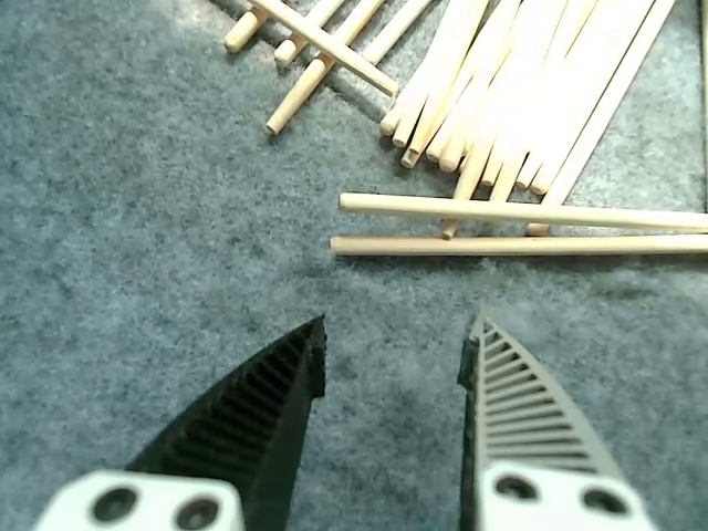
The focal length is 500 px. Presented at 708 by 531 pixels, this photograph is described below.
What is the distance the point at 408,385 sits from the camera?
182 millimetres

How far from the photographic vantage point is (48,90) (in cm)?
22.1

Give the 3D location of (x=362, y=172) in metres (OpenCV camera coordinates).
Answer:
(0.003, -0.037, 0.197)

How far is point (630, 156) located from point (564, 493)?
0.151 metres

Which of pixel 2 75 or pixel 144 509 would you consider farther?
pixel 2 75

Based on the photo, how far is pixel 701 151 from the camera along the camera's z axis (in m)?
0.185

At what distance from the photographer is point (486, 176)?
0.612 feet

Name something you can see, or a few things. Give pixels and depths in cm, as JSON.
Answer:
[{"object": "chopsticks", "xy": [521, 99], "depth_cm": 19.2}]

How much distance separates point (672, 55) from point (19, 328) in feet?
0.932

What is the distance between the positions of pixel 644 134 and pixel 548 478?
0.157 metres

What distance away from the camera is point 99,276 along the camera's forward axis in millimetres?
205

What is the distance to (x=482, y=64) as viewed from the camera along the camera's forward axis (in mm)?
197

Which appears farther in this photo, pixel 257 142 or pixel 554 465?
pixel 257 142

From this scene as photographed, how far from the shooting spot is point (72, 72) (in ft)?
0.729

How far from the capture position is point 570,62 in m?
0.194

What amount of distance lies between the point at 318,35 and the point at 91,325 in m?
0.148

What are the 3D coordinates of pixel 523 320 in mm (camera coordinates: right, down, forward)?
(64, 20, 188)
